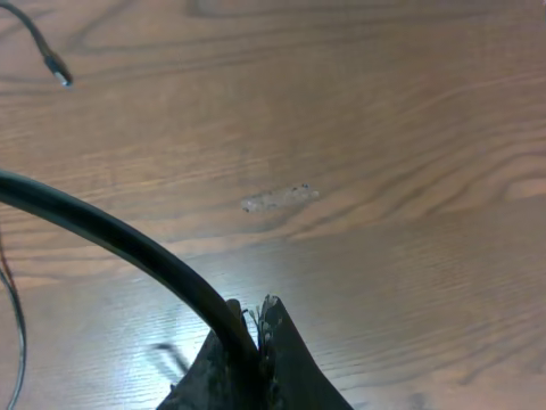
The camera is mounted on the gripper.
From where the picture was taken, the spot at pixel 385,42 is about 388 millimetres away.
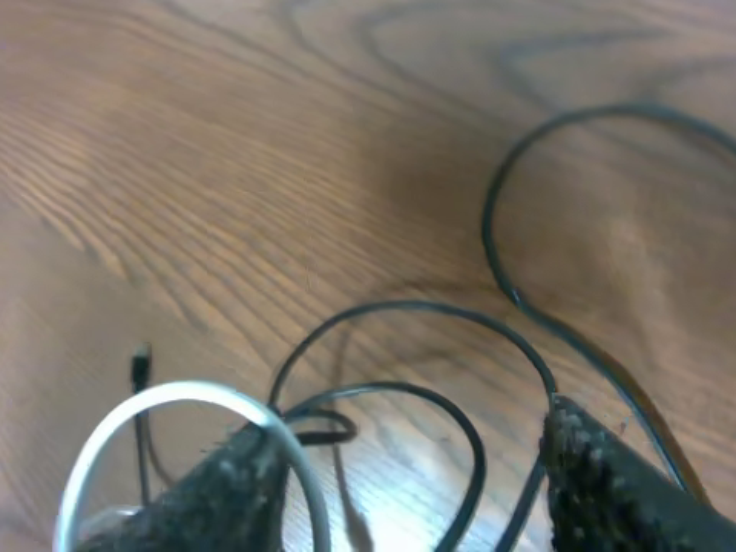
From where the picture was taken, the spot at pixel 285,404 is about 312 millimetres away.
